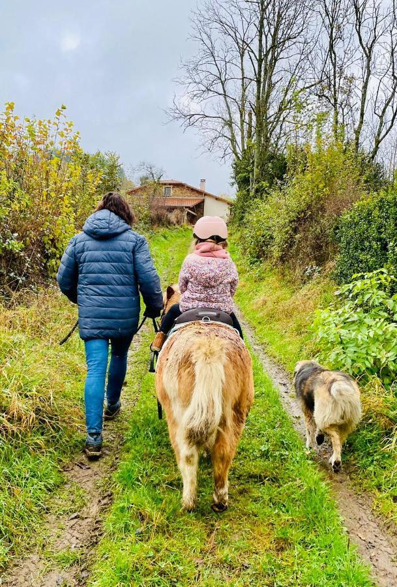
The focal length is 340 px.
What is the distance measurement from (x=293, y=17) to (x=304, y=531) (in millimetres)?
19614

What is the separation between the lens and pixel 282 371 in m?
5.70

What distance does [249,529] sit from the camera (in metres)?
2.61

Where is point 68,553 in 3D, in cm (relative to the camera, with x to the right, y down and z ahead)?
(-91, 181, 240)

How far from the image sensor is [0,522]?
249cm

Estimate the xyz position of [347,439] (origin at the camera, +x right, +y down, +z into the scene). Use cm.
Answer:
(159, 156, 366)

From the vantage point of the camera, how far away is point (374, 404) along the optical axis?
143 inches

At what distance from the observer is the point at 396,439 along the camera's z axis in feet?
10.9

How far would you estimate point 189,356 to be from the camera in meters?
2.47

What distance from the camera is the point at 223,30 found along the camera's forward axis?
17.9 meters

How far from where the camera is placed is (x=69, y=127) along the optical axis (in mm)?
6336

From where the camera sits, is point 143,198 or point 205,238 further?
point 143,198

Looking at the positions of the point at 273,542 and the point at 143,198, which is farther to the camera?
the point at 143,198

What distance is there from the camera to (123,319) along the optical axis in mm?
3516

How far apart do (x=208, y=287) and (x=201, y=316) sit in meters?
0.30

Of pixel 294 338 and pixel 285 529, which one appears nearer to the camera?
pixel 285 529

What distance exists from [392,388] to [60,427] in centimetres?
355

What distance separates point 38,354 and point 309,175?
7.82 meters

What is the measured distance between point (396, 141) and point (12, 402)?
26.3 metres

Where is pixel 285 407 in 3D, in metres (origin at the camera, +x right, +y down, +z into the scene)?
(1.15, 1.52, 4.57)

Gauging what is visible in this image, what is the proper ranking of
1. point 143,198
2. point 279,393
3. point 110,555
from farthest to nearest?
1. point 143,198
2. point 279,393
3. point 110,555

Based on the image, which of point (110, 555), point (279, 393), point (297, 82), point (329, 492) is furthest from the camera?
point (297, 82)

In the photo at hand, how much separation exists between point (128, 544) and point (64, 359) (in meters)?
2.75
